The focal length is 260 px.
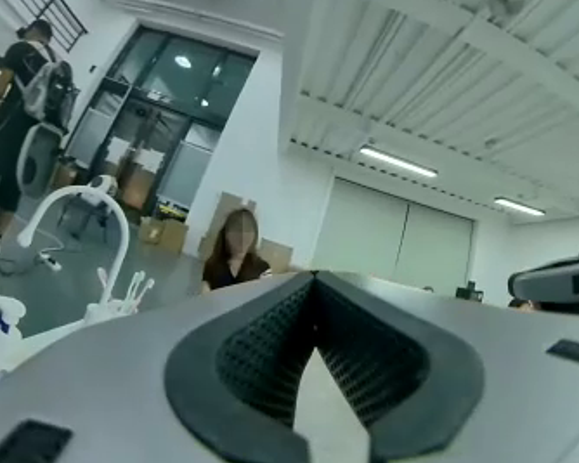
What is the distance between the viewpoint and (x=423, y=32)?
1.436 m

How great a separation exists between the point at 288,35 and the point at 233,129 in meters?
3.297

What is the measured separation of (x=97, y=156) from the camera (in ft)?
15.708

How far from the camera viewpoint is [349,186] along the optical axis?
5123mm

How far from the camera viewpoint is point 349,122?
305.9 centimetres

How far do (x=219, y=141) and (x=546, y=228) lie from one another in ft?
23.312

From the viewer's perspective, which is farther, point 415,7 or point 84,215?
point 84,215

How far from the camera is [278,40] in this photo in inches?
178.62

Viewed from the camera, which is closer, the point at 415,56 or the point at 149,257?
the point at 415,56

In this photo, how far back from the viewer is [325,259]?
506.9 cm

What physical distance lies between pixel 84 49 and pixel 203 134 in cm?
384.3

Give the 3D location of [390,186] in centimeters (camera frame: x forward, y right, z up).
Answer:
(505.4, 205.9, 84.3)

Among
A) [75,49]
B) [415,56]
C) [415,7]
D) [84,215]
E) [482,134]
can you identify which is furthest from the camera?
[75,49]

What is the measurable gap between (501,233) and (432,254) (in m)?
1.952

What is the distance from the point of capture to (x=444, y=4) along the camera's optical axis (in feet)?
3.557

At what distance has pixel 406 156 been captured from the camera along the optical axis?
3.624m

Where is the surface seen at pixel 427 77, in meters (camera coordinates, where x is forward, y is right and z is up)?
(1.928, 1.297, 1.361)
